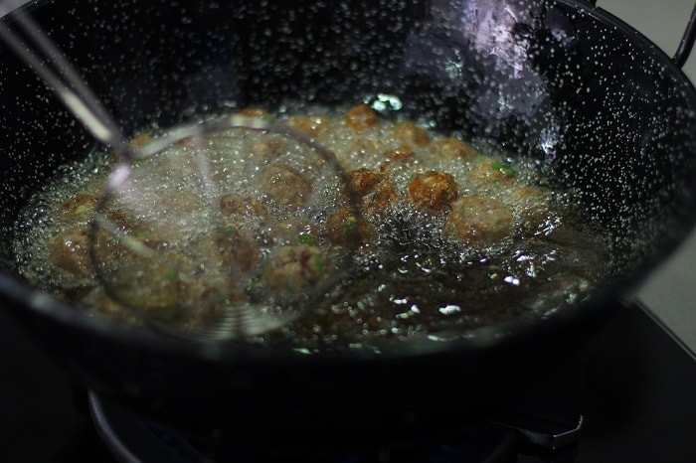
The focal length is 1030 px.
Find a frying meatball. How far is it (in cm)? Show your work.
Pixel: (478, 221)
Edges: (445, 222), (511, 221)
Span in pixels = √((511 - 445)² + (222 - 221)²) = 66 px
Real span ≈ 3.5 cm
Distance = focal length · real span / span in pixels = 1030 · 3.5 / 66 = 54.6 cm
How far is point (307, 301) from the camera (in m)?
0.500
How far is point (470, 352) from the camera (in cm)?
37.4
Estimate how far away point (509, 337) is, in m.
0.375
